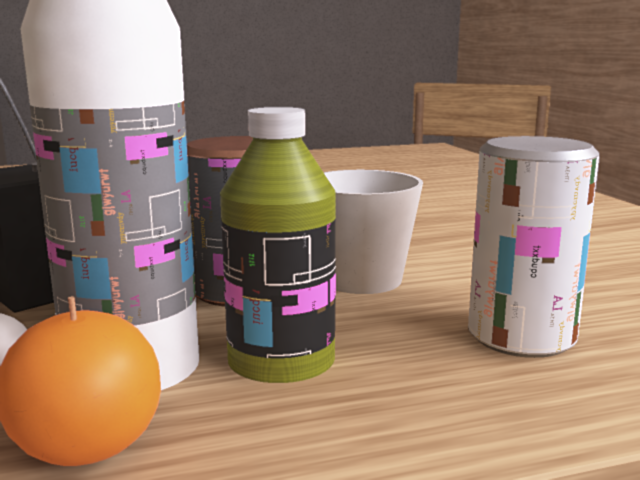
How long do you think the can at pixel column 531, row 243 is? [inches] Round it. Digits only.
5
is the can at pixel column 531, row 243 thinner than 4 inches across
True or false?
true
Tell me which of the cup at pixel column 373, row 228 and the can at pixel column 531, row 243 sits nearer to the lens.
can
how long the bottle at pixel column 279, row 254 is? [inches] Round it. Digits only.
6
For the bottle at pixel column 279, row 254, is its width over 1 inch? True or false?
true
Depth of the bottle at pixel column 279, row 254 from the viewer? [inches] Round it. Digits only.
14
